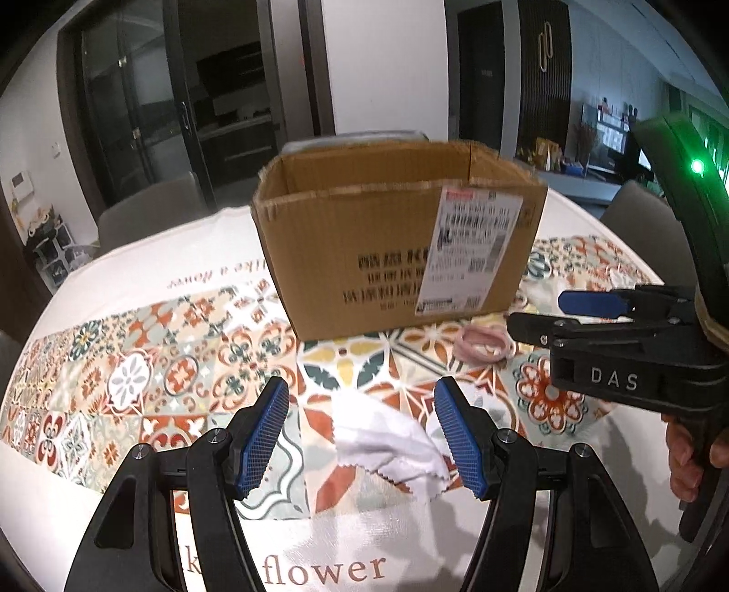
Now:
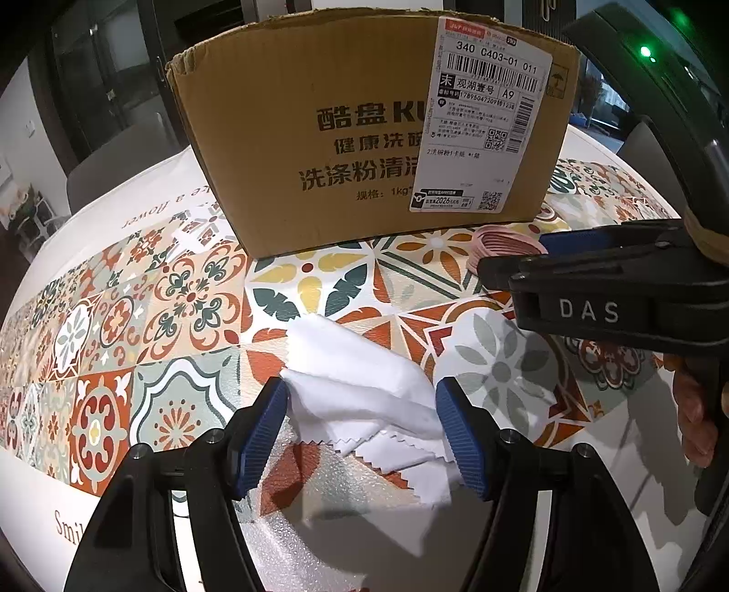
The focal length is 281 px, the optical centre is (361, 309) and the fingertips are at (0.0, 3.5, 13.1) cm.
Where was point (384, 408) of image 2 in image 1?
[395, 444]
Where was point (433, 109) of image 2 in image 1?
[433, 251]
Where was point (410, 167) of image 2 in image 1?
[416, 288]
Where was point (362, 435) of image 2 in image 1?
[382, 460]
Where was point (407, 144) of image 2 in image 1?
[415, 274]
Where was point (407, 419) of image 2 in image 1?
[409, 450]
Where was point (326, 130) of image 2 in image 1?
[363, 268]
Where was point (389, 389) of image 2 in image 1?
[399, 434]
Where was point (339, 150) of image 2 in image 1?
[370, 279]
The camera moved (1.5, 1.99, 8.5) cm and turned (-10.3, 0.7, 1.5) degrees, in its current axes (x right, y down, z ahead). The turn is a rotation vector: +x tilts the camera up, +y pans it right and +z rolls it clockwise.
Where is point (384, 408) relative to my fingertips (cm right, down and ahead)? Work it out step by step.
In image 1: (395, 444)
Lens distortion: too large to triangulate
Depth ≈ 11.1 cm
Right of the camera ≈ 1.0 cm
Down from the camera ≈ 4.1 cm
Offset = (right, down, depth) − fingertips = (1.0, 4.1, 11.1) − (0.0, 3.5, 13.1) = (1.0, 0.6, -2.0) cm
Between the fingers? yes
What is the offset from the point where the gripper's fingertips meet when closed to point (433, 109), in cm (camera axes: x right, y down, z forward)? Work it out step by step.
In image 1: (433, 251)
Lens distortion: too large to triangulate
Depth ≈ 11.3 cm
Right of the camera ≈ 3.7 cm
Down from the camera ≈ -10.2 cm
Offset = (right, down, depth) − fingertips = (3.7, -10.2, 11.3) − (0.0, 3.5, 13.1) = (3.7, -13.7, -1.8) cm
Between the fingers? no
